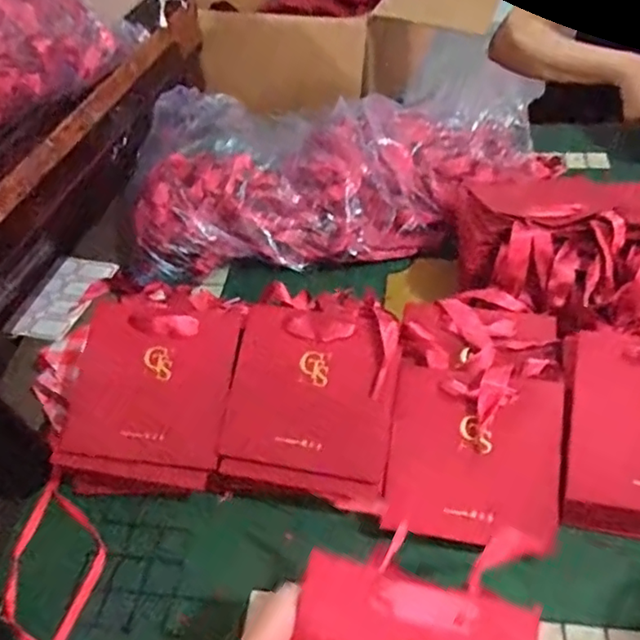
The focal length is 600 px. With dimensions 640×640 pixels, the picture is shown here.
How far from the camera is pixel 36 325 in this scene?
2.335 feet

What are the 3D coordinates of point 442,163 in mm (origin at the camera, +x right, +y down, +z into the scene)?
(149, -190, 726)

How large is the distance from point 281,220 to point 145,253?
0.166 m

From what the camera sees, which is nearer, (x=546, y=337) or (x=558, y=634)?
(x=558, y=634)

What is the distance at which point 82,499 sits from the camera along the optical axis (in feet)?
1.779

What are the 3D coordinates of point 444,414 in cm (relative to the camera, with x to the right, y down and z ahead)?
(10.8, 8.2, 51.6)

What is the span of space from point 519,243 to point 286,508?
1.108 ft

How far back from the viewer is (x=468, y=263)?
63.9 cm

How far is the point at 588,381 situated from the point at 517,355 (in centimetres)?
6.3

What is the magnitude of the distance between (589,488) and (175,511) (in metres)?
0.351

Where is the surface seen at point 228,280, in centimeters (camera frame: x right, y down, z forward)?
(-11.4, -4.9, 73.7)

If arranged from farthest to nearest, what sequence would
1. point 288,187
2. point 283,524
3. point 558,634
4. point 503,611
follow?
point 288,187, point 283,524, point 558,634, point 503,611

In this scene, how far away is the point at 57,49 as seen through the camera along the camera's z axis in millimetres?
556

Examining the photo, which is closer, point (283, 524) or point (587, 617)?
point (587, 617)

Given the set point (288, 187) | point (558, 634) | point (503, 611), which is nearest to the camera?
point (503, 611)

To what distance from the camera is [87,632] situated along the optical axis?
0.483m

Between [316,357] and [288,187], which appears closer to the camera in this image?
[316,357]

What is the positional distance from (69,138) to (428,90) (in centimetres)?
84.7

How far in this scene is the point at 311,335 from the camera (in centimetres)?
52.6

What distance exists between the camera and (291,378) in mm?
527

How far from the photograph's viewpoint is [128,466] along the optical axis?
0.535 m

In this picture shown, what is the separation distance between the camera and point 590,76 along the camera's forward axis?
35.49 inches

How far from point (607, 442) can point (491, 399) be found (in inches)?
3.80
